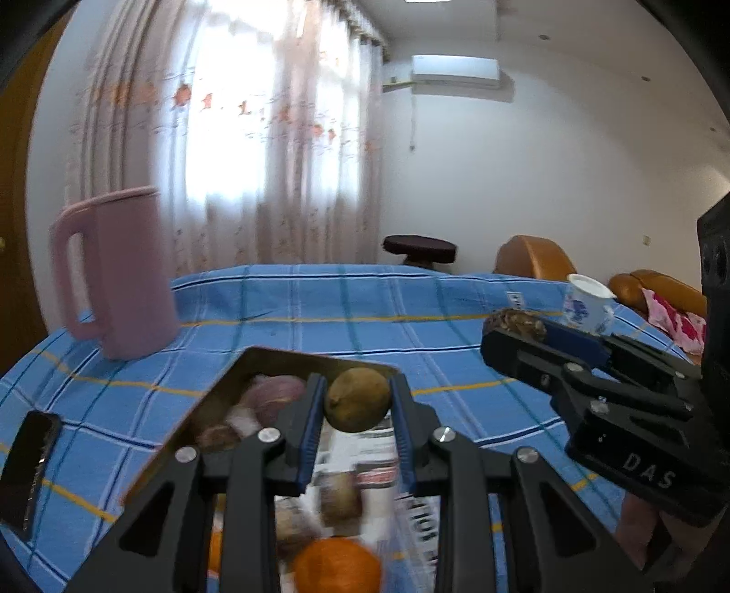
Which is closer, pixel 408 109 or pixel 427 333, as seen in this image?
pixel 427 333

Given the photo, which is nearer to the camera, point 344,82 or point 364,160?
point 344,82

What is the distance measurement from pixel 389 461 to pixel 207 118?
4.151ft

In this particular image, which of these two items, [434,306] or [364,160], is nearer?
[434,306]

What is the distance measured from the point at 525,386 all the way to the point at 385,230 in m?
2.510

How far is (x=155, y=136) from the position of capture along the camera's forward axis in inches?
25.19

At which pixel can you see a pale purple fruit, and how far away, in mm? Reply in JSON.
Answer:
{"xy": [278, 395], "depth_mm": 192}

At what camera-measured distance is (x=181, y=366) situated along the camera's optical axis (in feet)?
0.913

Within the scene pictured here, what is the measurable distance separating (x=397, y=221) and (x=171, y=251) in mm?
2126

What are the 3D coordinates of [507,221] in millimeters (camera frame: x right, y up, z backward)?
(1374, 829, -2191)

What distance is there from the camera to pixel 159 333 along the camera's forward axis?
307 mm

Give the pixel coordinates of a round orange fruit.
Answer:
(336, 566)

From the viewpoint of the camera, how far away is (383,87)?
2.065 m

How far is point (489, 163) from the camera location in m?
2.055

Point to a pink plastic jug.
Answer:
[117, 269]

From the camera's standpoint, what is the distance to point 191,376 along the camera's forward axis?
0.266m

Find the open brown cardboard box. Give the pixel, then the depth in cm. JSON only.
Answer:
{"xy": [237, 379], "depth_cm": 24.1}

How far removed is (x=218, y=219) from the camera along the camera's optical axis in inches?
42.71

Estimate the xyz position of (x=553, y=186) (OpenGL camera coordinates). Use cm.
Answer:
(178.7, 114.4, -188.1)

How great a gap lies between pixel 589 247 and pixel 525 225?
0.727m

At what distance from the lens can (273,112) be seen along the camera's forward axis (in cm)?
111.0
